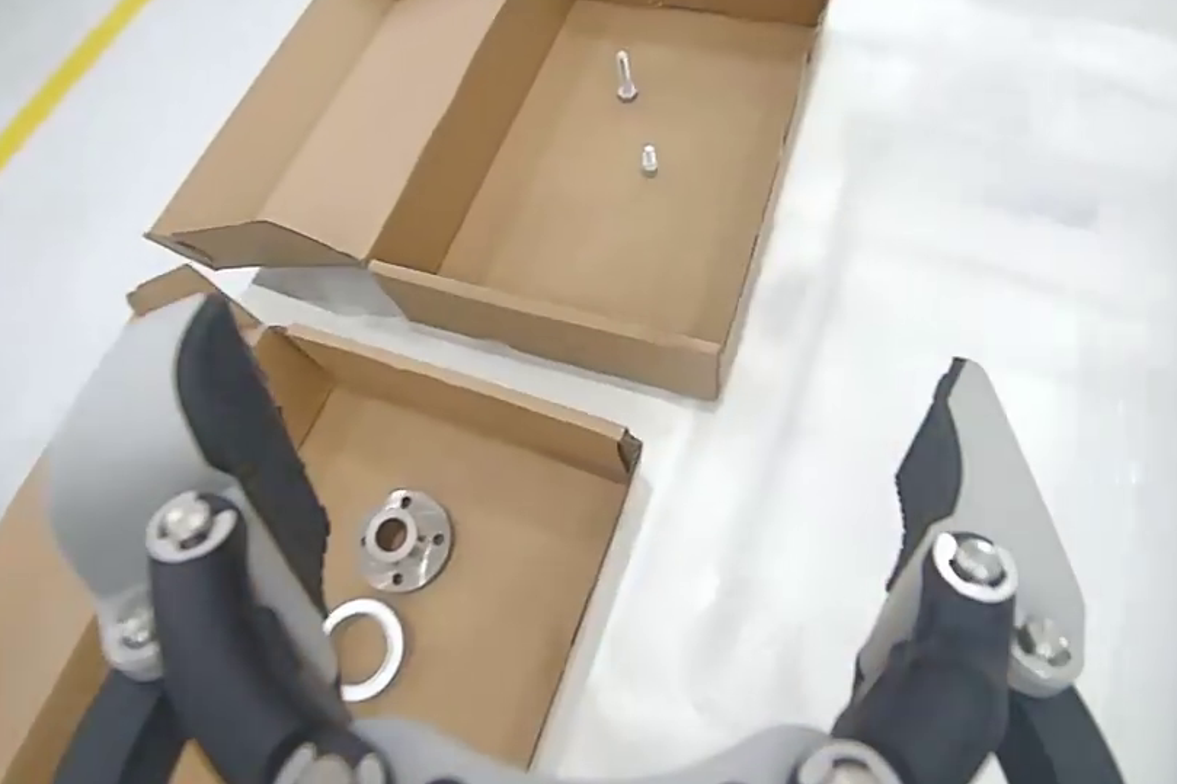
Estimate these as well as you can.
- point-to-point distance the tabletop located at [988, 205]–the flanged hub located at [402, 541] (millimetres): 412
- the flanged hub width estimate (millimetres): 56
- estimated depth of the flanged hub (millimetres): 386
